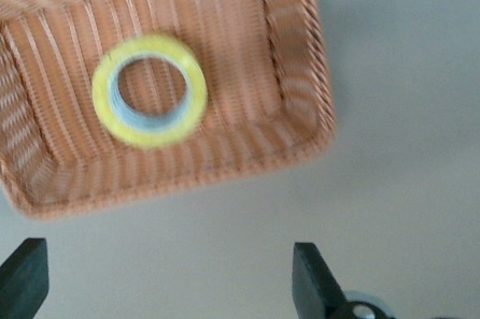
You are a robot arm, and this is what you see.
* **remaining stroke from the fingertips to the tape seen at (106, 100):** 10.0 inches
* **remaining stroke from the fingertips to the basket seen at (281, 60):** 11.6 inches
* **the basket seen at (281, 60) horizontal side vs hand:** right
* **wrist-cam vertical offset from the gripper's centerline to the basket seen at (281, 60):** 3.4 inches up
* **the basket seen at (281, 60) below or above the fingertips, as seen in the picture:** above
